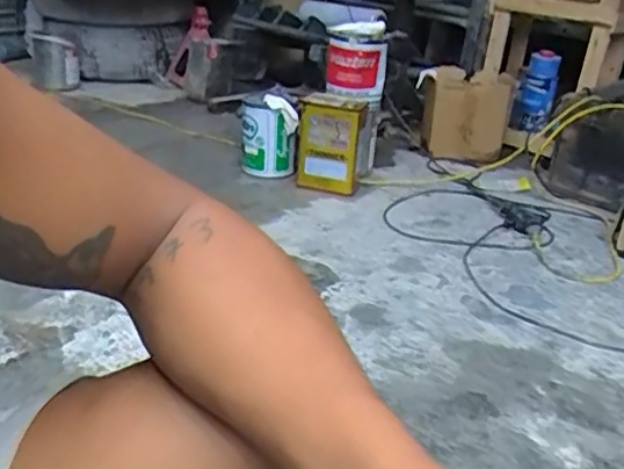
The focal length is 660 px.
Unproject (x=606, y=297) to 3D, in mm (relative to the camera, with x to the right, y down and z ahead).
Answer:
(620, 133, 1397)

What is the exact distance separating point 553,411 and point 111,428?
0.893m

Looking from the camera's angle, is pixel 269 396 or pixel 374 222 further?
pixel 374 222

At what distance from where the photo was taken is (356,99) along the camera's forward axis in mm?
1679

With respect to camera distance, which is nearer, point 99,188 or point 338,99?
point 99,188

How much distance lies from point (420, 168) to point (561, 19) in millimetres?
600

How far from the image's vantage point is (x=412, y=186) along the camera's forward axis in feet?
6.128

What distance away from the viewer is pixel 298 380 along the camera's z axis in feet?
0.949

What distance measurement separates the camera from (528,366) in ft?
3.833

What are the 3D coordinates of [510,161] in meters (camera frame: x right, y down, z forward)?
(0.569, -0.207, 1.896)

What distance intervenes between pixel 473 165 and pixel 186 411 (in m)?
1.789

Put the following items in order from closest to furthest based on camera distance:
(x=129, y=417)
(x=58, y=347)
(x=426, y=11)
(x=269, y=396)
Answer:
1. (x=269, y=396)
2. (x=129, y=417)
3. (x=58, y=347)
4. (x=426, y=11)

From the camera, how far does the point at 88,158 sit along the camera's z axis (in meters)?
0.305

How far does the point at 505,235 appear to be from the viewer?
1.606 meters

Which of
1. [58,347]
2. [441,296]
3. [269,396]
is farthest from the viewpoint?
[441,296]

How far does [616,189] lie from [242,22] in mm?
1293

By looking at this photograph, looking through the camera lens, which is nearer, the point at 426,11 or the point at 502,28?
the point at 502,28

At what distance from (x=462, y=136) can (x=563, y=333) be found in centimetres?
90.6

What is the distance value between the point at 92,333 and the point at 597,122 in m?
1.359

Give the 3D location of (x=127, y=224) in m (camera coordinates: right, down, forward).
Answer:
(-0.090, -0.005, 0.324)

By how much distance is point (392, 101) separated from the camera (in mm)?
2174

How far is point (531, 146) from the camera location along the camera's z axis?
200.4 centimetres

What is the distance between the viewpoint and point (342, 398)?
0.899 feet
